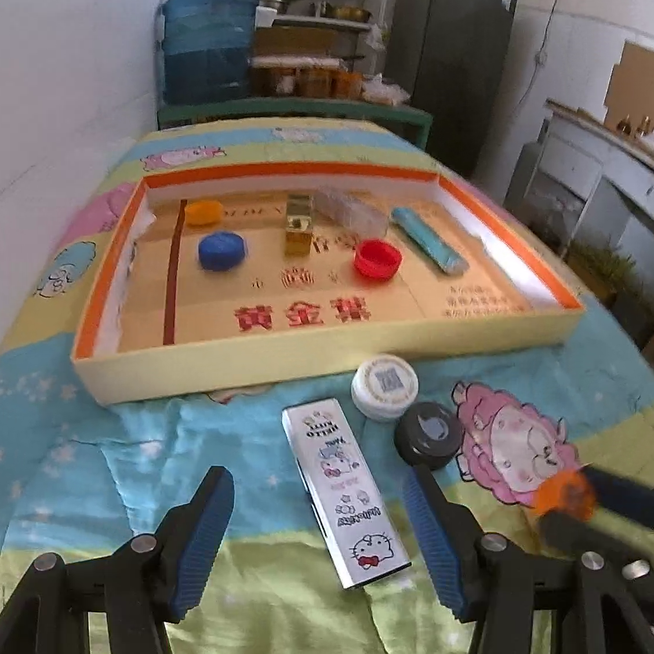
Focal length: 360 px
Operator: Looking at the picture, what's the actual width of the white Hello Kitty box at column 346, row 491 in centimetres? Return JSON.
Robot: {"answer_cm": 2.5}
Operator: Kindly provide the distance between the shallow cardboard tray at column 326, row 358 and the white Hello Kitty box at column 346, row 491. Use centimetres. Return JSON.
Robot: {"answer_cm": 6.2}
